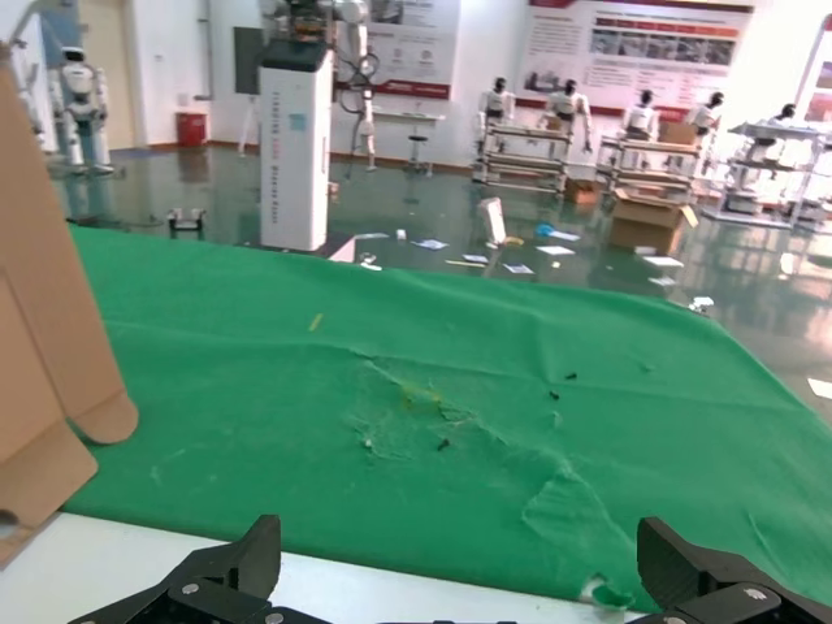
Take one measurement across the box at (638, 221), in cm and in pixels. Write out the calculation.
True span ≈ 58.4 cm
Edge pixels: (613, 217), (683, 230)
Span in pixels = √((683 − 613)² + (230 − 217)²) = 71 px
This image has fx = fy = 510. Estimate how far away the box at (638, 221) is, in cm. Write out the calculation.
Distance from the camera = focal length × true span ÷ span in pixels = 510 × 58.4 ÷ 71 = 419.5 cm
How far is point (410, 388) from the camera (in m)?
0.522
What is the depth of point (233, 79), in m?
6.476
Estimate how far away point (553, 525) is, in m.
0.360
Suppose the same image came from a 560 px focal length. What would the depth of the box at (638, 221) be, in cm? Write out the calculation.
Distance from the camera = focal length × true span ÷ span in pixels = 560 × 58.4 ÷ 71 = 460.6 cm
